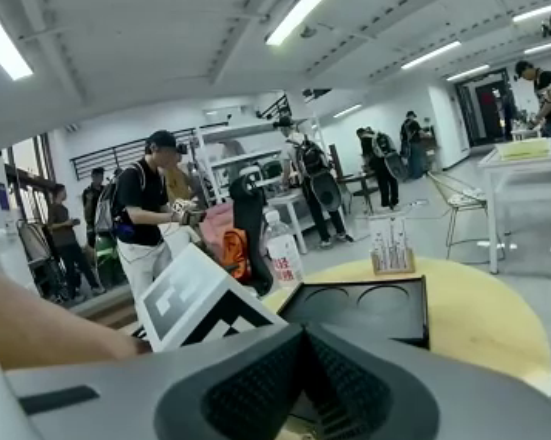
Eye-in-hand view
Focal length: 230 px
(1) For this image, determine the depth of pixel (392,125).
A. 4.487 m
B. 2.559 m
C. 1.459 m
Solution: A.
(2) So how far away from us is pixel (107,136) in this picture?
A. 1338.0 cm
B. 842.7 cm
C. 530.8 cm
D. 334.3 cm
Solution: C.
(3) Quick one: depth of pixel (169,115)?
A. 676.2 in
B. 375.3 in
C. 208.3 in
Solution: C.
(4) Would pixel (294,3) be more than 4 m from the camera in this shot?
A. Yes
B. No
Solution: B.
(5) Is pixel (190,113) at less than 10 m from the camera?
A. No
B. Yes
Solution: B.
